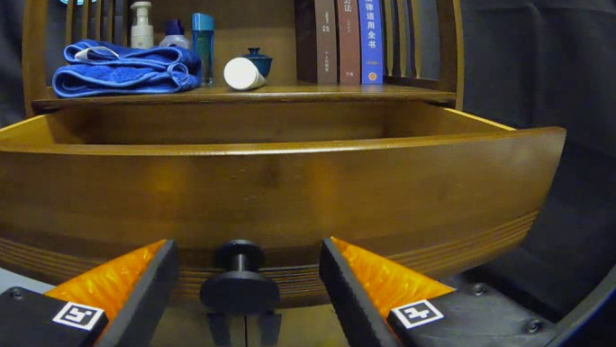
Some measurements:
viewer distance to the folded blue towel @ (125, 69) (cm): 26.5
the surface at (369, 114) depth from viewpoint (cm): 41.4
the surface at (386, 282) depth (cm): 11.2
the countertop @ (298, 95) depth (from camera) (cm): 28.7
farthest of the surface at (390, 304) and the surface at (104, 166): surface at (104, 166)
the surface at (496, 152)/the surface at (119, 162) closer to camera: surface at (119, 162)
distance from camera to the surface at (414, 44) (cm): 38.9
